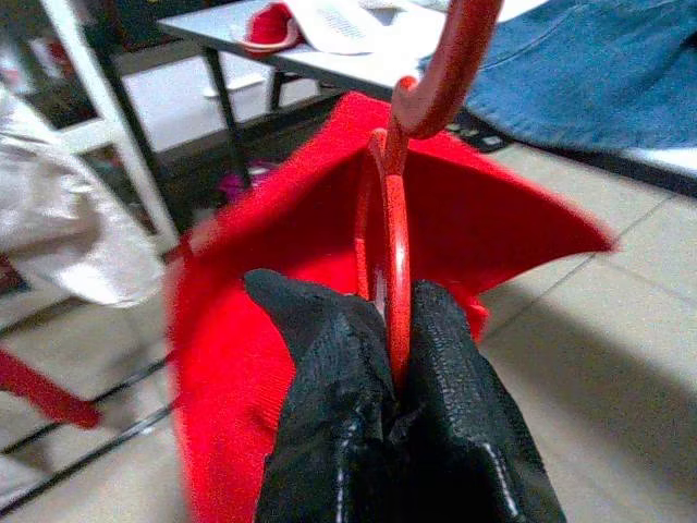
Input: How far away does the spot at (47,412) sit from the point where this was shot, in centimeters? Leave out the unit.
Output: 77.7
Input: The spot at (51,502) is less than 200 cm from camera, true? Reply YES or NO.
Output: YES
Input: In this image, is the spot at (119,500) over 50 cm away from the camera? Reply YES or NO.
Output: YES
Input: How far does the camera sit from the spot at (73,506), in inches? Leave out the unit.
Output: 32.0
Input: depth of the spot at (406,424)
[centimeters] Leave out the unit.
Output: 6.2
